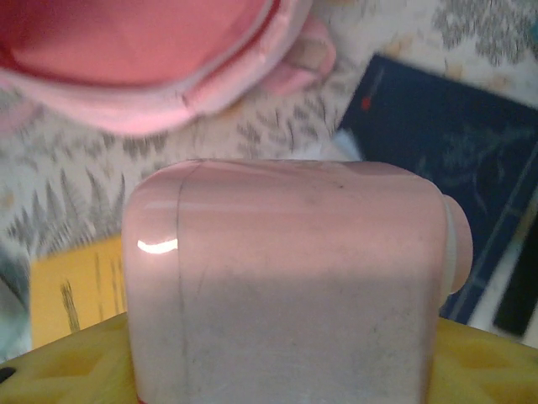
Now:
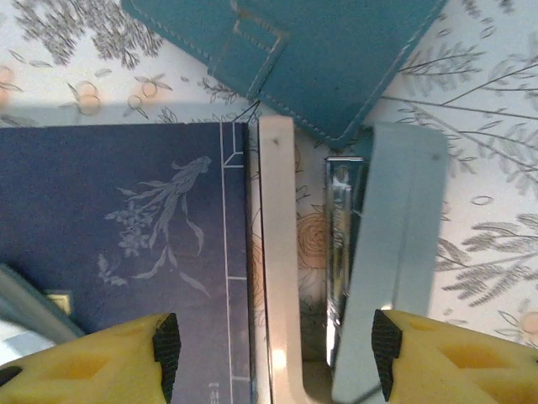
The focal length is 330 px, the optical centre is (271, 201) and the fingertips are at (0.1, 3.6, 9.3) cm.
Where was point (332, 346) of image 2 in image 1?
out of view
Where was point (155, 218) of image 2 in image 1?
[477, 149]
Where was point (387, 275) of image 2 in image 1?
out of view
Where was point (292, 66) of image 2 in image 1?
out of view
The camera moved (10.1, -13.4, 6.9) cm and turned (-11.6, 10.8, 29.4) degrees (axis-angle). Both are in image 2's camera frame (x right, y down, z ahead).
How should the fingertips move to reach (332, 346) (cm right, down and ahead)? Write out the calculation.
Same point in image 1: out of view, so can't triangulate
Depth by eye ≈ 12.8 cm
Right of the camera = (x - centre x) × depth / focal length = (332 - 271) × 12.8 / 330 = 2.4 cm
Down from the camera = (y - centre y) × depth / focal length = (346 - 201) × 12.8 / 330 = 5.6 cm
Offset = (right, down, depth) - fingertips = (2.4, 5.6, 12.8) - (0.1, 3.6, 9.3) = (2.3, 2.0, 3.5) cm
Between the fingers? no
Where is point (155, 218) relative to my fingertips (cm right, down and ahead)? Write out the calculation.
Same point in image 1: (477, 149)
Lens distortion: small
With the camera's turn undone = (477, 149) rotated by (11.6, -10.8, -29.4) degrees = (347, 6)
Shift in y = 6 - 218 = -212 px
Pixels from centre = 6 - 201 = -195 px
Depth = (focal length × move down - pixels from centre × move ahead) / shift = (330 × (-13.4) - (-195) × 6.9) / (-212) = (-4422 - (-1345.5)) / (-212) = -3076.5 / (-212) = 14.5 cm
Right of the camera = (x - centre x) × depth / focal length = (155 - 271) × 14.5 / 330 = -5.1 cm
Down from the camera = (y - centre y) × depth / focal length = (218 - 201) × 14.5 / 330 = 0.7 cm
Offset = (right, down, depth) - fingertips = (-5.1, 0.7, 14.5) - (0.1, 3.6, 9.3) = (-5.2, -2.9, 5.2) cm
Between the fingers? no
